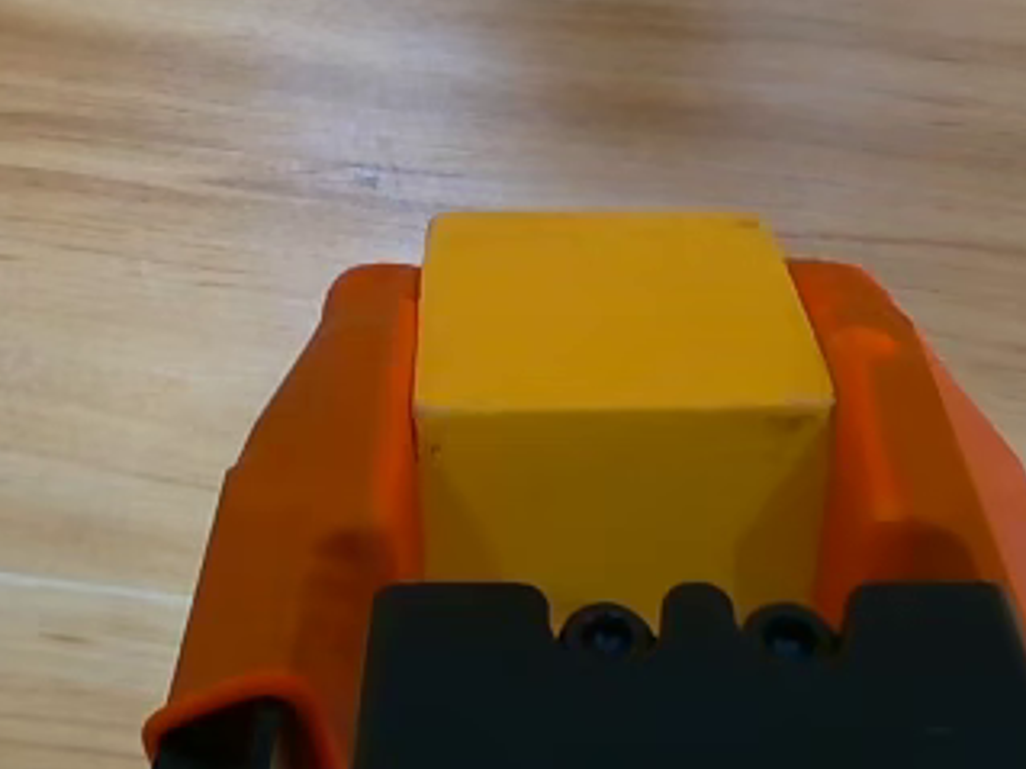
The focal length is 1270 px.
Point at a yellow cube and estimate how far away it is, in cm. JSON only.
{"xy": [622, 371], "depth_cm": 12.2}
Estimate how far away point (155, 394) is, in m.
0.263
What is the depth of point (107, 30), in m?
0.240
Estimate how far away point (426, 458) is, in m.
0.119
